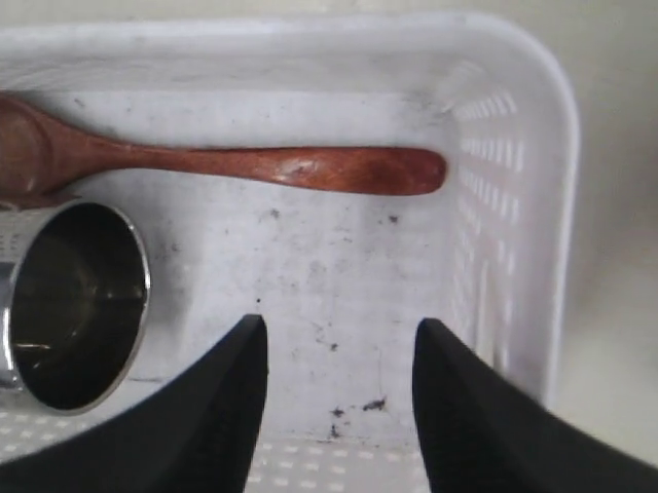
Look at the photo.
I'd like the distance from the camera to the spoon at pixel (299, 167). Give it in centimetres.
16.2 cm
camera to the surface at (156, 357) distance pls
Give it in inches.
7.6 in
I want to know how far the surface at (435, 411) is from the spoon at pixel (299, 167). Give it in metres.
0.088 m
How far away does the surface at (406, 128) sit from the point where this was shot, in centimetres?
16.0 cm
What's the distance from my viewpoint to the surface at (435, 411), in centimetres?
10.0 cm
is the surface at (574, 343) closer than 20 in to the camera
yes
